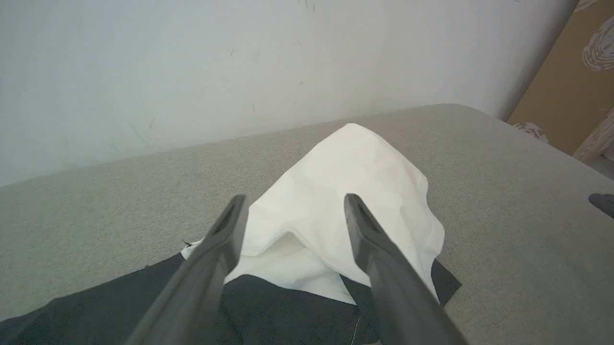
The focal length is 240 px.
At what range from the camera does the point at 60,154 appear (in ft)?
1.614

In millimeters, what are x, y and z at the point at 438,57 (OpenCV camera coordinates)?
(389, -322, 675)

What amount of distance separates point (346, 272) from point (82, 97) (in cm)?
57.4

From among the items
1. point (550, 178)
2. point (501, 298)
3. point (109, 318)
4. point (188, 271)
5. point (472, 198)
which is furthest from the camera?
point (550, 178)

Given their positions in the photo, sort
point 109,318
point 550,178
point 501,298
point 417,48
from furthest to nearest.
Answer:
point 417,48
point 550,178
point 501,298
point 109,318

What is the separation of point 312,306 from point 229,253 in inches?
6.57

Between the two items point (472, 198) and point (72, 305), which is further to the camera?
point (472, 198)

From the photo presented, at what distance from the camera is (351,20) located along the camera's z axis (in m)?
0.527

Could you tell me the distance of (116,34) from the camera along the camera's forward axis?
0.404 metres

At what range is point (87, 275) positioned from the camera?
0.224 m

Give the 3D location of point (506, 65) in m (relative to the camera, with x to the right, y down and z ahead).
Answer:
(0.711, -0.363, 0.798)

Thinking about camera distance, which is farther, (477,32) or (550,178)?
(477,32)

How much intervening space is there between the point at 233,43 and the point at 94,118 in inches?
12.85

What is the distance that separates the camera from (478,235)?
273 millimetres

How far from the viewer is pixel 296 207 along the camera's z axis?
0.248 m

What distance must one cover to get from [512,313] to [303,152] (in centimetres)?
31.1

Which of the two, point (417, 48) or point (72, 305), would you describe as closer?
point (72, 305)

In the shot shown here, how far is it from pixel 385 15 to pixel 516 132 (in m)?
0.390

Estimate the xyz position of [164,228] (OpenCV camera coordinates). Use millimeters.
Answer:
(-158, 69, 265)

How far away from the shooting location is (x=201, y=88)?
0.512 meters

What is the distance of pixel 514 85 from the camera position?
887 mm

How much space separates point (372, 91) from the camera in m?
0.670

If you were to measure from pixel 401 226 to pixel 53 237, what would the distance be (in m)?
0.383
